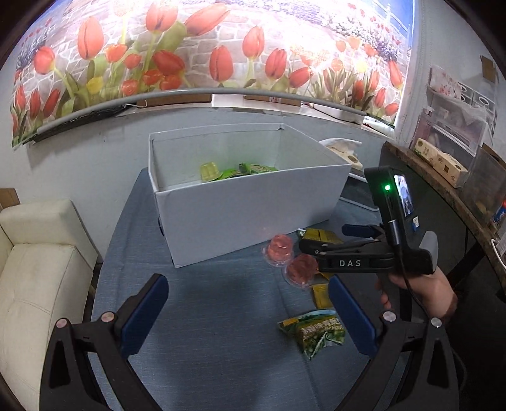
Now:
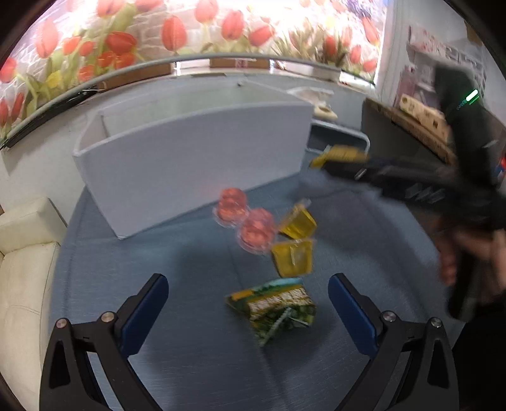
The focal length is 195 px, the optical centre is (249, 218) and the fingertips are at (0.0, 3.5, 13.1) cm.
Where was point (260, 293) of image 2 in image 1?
[306, 321]
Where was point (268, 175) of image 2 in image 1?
[305, 221]
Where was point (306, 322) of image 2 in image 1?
[339, 341]
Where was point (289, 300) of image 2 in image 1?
[329, 326]
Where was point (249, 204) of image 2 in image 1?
[293, 248]
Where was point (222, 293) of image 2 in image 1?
[274, 320]
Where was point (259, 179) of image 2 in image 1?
[298, 224]
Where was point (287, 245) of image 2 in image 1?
[324, 283]
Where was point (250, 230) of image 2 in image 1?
[294, 270]
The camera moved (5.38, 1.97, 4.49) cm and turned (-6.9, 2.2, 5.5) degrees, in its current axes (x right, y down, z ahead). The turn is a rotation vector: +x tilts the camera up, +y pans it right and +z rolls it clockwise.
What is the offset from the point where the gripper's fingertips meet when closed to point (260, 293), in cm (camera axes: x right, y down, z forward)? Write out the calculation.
Match in image 1: (306, 321)
Lens distortion: too large to triangulate
Depth ≈ 15.1 cm
Right of the camera ≈ 0.9 cm
Down from the camera ≈ 6.1 cm
From the fingertips = (right, down, depth) - fingertips = (0.9, 6.1, 15.1) - (0.0, 3.5, 13.1) = (0.9, 2.6, 2.0) cm
If I closed now, would that point be between the fingertips? no
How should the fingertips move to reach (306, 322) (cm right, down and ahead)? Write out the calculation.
Match in image 1: (339, 341)
Lens distortion: too large to triangulate
Depth ≈ 12.8 cm
Right of the camera ≈ 4.3 cm
Down from the camera ≈ 7.8 cm
From the fingertips = (right, down, depth) - fingertips = (4.3, 7.8, 12.8) - (0.0, 3.5, 13.1) = (4.3, 4.3, -0.3) cm
If I closed now, would that point be between the fingertips? no
